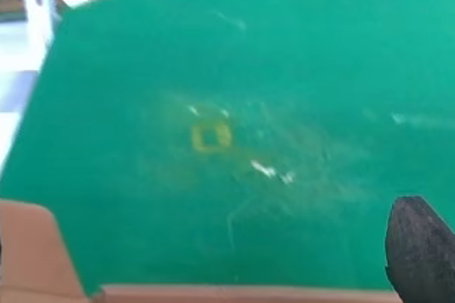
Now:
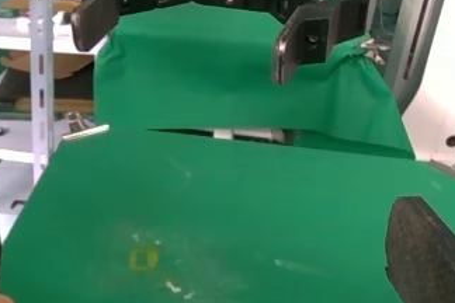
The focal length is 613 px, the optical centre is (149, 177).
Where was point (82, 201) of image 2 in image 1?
[109, 74]
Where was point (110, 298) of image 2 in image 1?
[179, 194]
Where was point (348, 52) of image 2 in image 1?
out of view
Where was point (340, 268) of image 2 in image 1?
out of view
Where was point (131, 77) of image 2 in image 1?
out of view
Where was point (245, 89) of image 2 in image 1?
out of view
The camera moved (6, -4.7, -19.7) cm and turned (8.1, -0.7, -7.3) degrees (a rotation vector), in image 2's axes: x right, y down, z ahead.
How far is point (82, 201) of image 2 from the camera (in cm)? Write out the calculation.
In image 1: (109, 74)
Lens distortion: small
Without the rotation = (109, 74) rotated by (-8.1, 0.7, 7.3) degrees = (125, 158)
Parallax in x = 125 - 82 = 43 px
Pixels from centre = 125 - 149 = -24 px
Depth = (focal length × move right - pixels from centre × move ahead) / parallax = (613 × 6 - (-24) × (-19.7)) / 43 = (3678 - 472.8) / 43 = 3205.2 / 43 = 74.5 cm
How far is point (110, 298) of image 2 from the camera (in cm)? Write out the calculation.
In image 1: (179, 194)
Lens distortion: small
Without the rotation = (179, 194) rotated by (-8.1, 0.7, 7.3) degrees = (179, 286)
Parallax in x = 179 - 110 = 69 px
Pixels from centre = 179 - 149 = 30 px
Depth = (focal length × move right - pixels from centre × move ahead) / parallax = (613 × 6 - 30 × (-19.7)) / 69 = (3678 - (-591)) / 69 = 4269 / 69 = 61.9 cm
